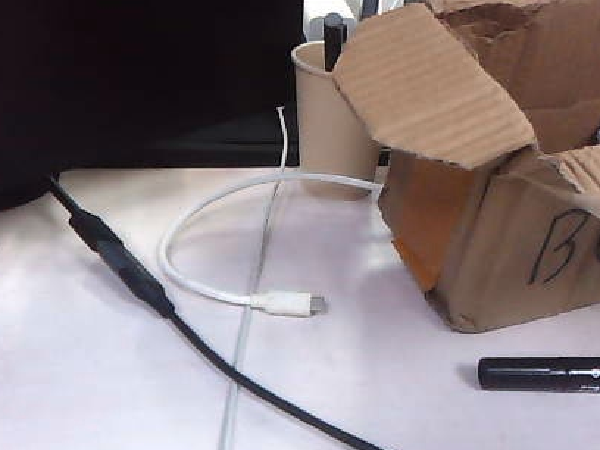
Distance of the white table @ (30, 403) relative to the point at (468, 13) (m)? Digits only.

0.270

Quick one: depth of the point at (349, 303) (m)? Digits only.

0.367

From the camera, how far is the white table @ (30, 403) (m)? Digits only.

0.293

